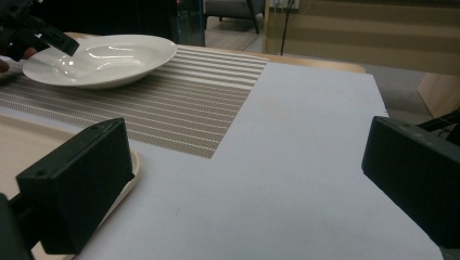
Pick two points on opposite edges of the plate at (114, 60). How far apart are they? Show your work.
Physical size ≈ 19.8 cm
Edge pixels: (23, 68), (173, 57)
Size in pixels = √((173 - 23)² + (68 - 57)²) = 150 px
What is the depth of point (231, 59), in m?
0.447
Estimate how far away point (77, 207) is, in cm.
6.4
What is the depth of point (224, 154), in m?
0.231
